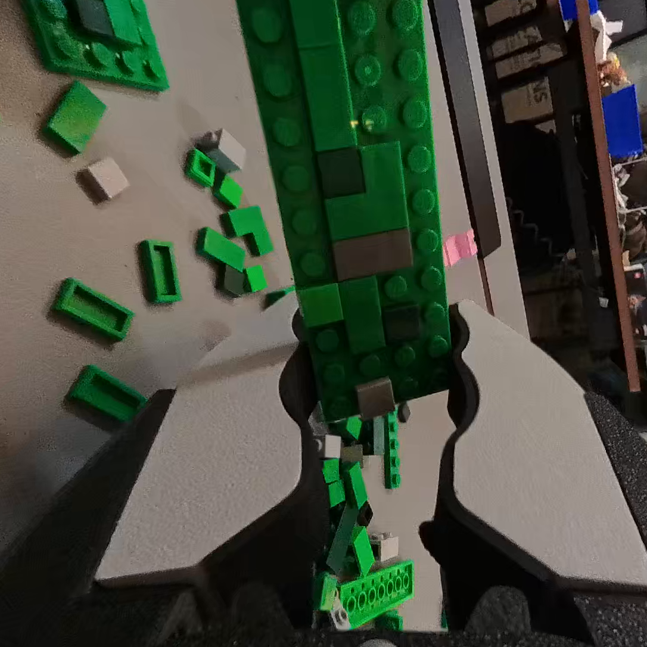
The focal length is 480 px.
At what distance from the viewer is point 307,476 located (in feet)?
0.246

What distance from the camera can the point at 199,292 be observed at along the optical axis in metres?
0.143

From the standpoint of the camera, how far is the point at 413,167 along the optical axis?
0.091m

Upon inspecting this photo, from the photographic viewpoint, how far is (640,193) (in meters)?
1.437

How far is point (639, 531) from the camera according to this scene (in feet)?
0.201

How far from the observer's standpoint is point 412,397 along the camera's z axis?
108mm

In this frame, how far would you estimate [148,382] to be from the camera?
12.6 centimetres

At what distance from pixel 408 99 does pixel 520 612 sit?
83mm

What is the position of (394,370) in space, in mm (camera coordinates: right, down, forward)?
(16, 11, 105)

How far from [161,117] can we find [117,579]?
0.391 ft

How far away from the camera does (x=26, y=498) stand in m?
0.100

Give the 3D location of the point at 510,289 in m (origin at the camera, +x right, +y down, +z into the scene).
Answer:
(0.208, -0.035, 0.507)

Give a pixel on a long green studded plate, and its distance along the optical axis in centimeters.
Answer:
[349, 138], 8.7 centimeters
